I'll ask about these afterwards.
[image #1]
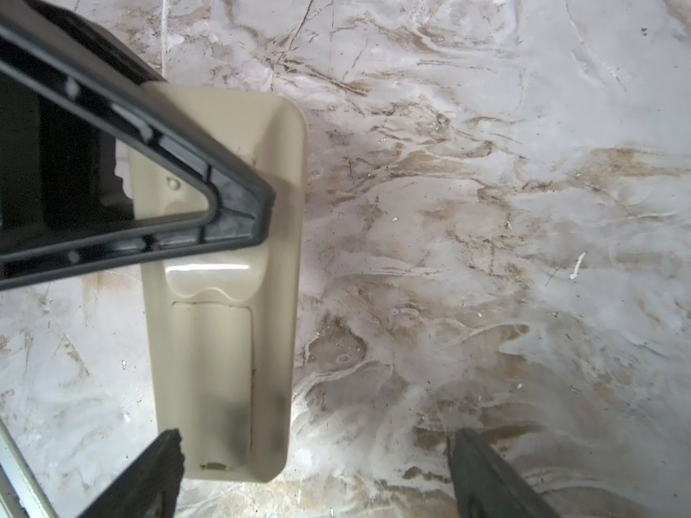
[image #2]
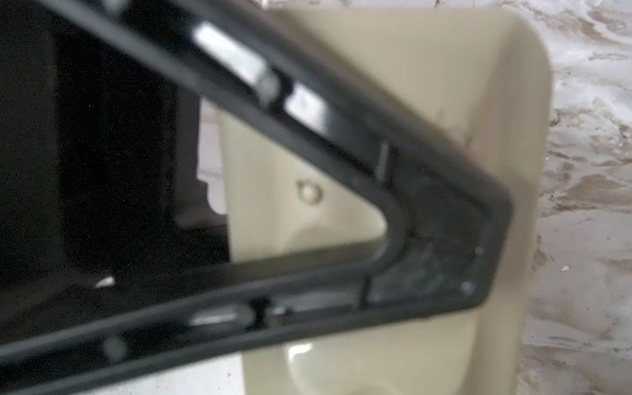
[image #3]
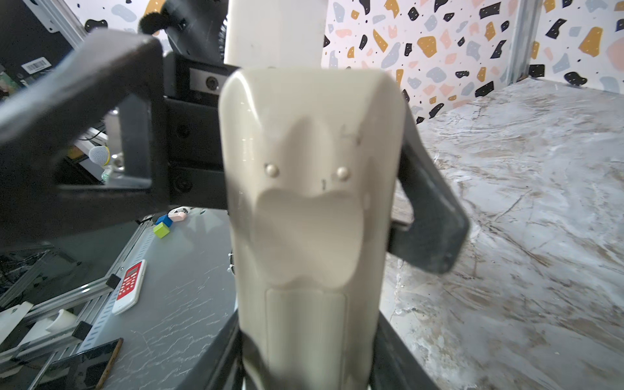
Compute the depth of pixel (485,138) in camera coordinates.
488 millimetres.
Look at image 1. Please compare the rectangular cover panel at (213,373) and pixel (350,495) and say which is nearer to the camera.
The rectangular cover panel at (213,373).
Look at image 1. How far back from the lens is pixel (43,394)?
211 millimetres.
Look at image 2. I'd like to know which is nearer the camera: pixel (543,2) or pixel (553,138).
Pixel (553,138).
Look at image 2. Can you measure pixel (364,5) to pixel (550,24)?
130 millimetres.
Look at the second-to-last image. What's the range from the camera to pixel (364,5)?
305 millimetres.
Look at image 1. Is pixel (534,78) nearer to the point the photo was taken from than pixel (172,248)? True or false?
False.
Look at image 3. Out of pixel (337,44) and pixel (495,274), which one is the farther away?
Pixel (337,44).
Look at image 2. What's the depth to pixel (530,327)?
174 millimetres.
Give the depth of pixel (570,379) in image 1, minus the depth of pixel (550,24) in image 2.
-45 millimetres.
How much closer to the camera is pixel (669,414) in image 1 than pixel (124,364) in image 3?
205 millimetres.
